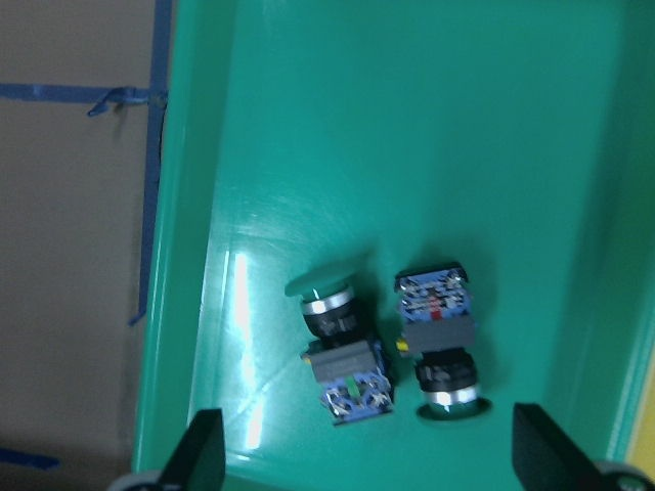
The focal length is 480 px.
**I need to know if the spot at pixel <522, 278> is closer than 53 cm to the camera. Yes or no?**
Yes

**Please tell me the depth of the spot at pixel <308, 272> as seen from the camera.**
26.7 cm

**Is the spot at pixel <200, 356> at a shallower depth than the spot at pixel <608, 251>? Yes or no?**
No

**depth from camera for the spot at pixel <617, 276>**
23.0 cm

